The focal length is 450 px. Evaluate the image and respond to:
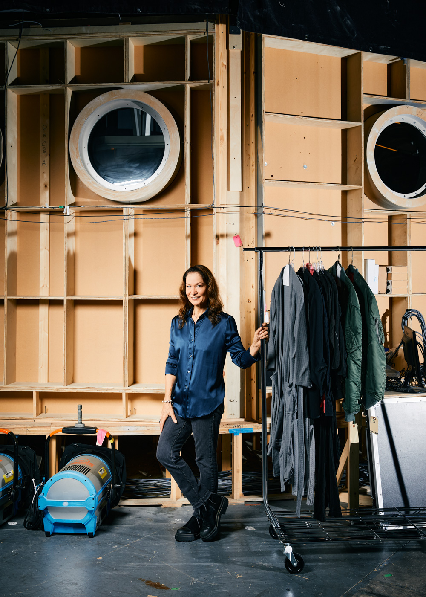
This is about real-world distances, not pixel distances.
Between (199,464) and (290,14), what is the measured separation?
2.65m

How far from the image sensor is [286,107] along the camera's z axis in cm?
367

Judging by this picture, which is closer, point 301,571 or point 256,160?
point 301,571

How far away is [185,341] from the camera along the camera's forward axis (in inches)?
108

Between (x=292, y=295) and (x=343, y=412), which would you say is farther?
(x=343, y=412)

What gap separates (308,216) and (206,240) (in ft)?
2.88

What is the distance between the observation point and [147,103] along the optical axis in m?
3.42

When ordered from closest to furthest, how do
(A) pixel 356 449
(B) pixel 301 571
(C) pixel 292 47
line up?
(B) pixel 301 571 → (A) pixel 356 449 → (C) pixel 292 47

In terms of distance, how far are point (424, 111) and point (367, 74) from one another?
0.57 meters

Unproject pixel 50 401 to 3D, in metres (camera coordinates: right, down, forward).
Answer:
(-1.27, 0.80, 3.55)

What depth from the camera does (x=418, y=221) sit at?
3867 millimetres

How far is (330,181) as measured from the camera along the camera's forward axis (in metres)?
3.80

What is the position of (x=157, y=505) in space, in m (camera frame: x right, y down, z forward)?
(-0.39, 1.45, 3.17)

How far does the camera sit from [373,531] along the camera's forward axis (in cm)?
246

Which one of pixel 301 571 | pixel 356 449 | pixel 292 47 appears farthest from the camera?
pixel 292 47

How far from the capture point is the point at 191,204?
11.6 ft

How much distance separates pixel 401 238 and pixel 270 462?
219cm

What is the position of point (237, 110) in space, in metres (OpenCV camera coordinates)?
(0.18, -1.40, 3.39)

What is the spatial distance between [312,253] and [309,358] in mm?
1450

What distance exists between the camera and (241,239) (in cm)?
339

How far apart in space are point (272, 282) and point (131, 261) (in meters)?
1.14

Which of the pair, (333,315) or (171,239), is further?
(171,239)

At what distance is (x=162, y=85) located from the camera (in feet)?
11.2
